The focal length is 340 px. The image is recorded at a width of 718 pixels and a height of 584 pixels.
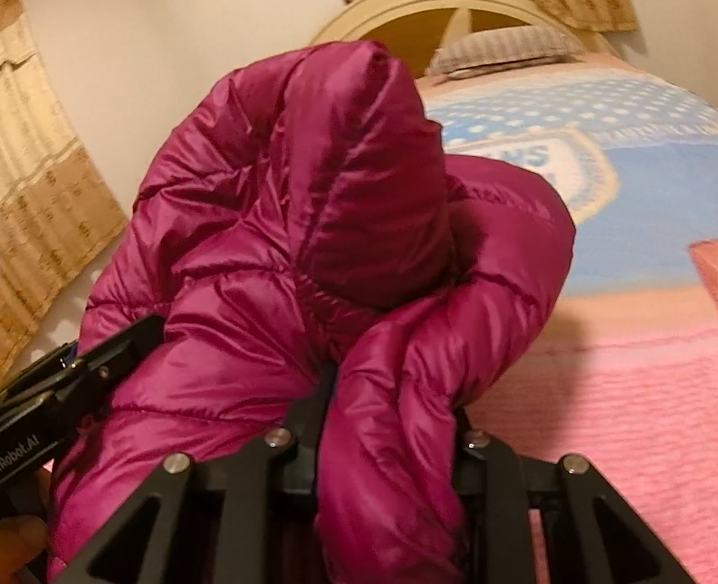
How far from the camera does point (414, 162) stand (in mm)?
94

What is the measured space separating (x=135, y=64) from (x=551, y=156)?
2392mm

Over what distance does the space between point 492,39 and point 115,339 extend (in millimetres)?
1441

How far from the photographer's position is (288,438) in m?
0.079

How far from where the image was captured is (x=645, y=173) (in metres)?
0.267

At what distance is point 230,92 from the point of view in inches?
5.27

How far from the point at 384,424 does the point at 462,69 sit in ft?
4.512

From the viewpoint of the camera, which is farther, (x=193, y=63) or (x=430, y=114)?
(x=193, y=63)

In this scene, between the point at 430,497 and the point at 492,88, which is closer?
the point at 430,497

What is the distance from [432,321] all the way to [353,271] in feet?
0.097

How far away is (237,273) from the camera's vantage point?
12.9cm

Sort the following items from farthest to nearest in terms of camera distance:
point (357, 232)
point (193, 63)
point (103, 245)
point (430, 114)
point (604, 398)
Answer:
point (193, 63) → point (103, 245) → point (430, 114) → point (604, 398) → point (357, 232)

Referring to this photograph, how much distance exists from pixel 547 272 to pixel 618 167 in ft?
1.091

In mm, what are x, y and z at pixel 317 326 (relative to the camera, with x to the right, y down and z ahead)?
(-15, 12, 119)

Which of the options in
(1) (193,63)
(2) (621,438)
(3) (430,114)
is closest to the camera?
(2) (621,438)

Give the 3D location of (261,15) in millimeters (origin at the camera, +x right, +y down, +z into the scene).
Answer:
(-580, -1573, 1400)

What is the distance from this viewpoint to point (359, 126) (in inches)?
3.40

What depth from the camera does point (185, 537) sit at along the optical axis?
50 mm

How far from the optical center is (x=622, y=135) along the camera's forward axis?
347 millimetres

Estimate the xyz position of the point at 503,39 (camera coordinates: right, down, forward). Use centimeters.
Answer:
(54.1, -96.9, 94.1)

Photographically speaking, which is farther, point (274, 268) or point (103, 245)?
point (103, 245)

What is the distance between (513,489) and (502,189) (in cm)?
11.9

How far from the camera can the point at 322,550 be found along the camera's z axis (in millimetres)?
65
